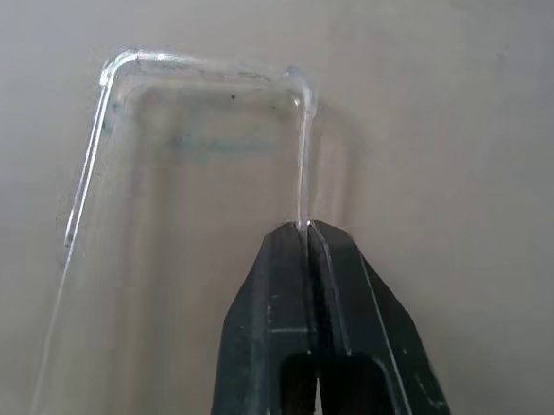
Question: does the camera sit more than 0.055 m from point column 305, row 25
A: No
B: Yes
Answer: B

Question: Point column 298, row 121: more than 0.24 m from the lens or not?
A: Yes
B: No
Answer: B

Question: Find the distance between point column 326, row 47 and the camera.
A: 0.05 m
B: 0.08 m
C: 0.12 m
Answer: C

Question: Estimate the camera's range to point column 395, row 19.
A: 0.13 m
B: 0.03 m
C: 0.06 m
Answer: A

